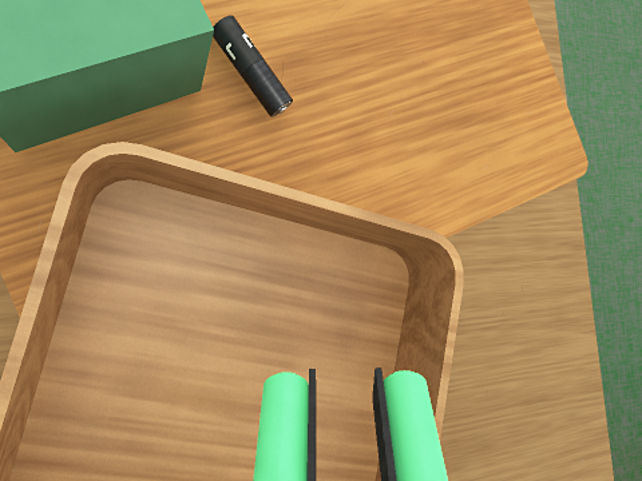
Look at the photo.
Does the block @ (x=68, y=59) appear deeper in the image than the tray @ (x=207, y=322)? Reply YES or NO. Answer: NO.
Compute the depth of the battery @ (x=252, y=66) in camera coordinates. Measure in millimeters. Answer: Approximately 236 millimeters.
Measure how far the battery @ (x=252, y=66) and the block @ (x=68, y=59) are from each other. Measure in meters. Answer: Approximately 0.089 meters.
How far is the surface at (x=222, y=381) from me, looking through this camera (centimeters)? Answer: Approximately 22.6 centimeters.
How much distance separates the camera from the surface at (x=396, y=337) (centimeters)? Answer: Approximately 25.7 centimeters.
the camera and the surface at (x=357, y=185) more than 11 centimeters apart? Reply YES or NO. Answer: YES.
